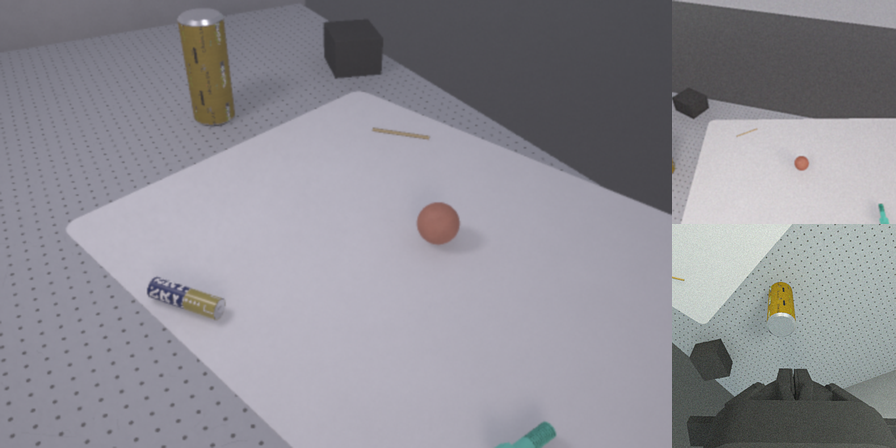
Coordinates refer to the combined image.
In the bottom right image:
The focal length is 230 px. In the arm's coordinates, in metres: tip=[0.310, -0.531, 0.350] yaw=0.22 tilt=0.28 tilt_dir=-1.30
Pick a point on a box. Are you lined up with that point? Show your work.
Box: pixel (711, 360)
Spot straight below the gripper: (783, 240)
Gap right in the picture ~ -0.169 m
Gap up in the picture ~ -0.267 m
Picture right, in the arm's axes = (cos(yaw), sin(yaw)) = (cos(0.22), sin(0.22)) = (0.976, 0.218)
Picture up, in the arm's axes = (-sin(yaw), cos(yaw)) = (-0.218, 0.976)
Move = gap right * picture right + gap up * picture up = -0.169 * (0.976, 0.218) + (-0.267) * (-0.218, 0.976) = (-0.107, -0.297) m
Goal = tip + move = (0.310, -0.531) + (-0.107, -0.297) = (0.203, -0.828) m
Distance to move = sqrt((-0.107)**2 + (-0.297)**2) = 0.316 m
Lined up (within 0.02 m)? 0.316 >= 0.02, so no
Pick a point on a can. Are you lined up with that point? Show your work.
Can: pixel (781, 310)
Spot straight below the gripper: (783, 240)
Gap right in the picture ~ -0.003 m
Gap up in the picture ~ -0.084 m
Picture right, in the arm's axes = (cos(yaw), sin(yaw)) = (cos(0.22), sin(0.22)) = (0.976, 0.218)
Picture up, in the arm's axes = (-sin(yaw), cos(yaw)) = (-0.218, 0.976)
Move = gap right * picture right + gap up * picture up = -0.003 * (0.976, 0.218) + (-0.084) * (-0.218, 0.976) = (0.015, -0.083) m
Goal = tip + move = (0.310, -0.531) + (0.015, -0.083) = (0.325, -0.614) m
Distance to move = sqrt(0.015**2 + (-0.083)**2) = 0.084 m
Lined up (within 0.02 m)? 0.084 >= 0.02, so no
